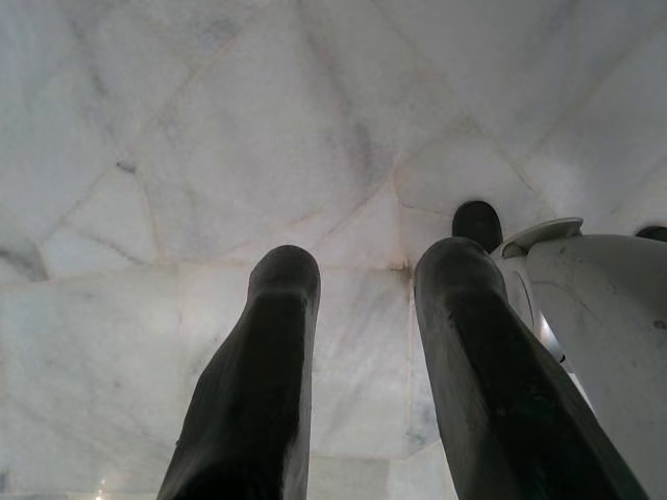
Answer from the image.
The distance from the camera to point (x=616, y=361) is 16.3 cm.
Judging by eye, point (x=45, y=376) is 70.0 cm from the camera.
In terms of distance to the camera, between point (x=551, y=269) and point (x=519, y=120) the larger belongs to point (x=519, y=120).
Along the camera's viewing axis, point (x=338, y=138) is 59.9 cm out.
In this image, the depth of point (x=205, y=311) is roughly 65.7 cm.
